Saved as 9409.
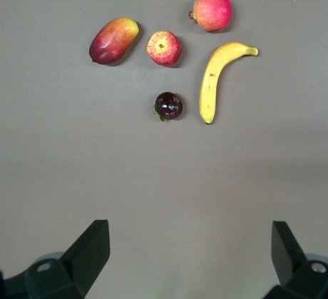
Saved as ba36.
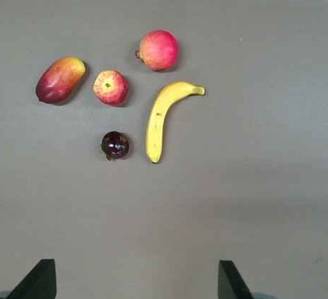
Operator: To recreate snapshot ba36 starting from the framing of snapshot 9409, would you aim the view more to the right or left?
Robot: right
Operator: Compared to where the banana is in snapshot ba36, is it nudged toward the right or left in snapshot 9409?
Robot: right
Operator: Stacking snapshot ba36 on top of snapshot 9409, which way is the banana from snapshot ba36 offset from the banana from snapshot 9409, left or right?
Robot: left
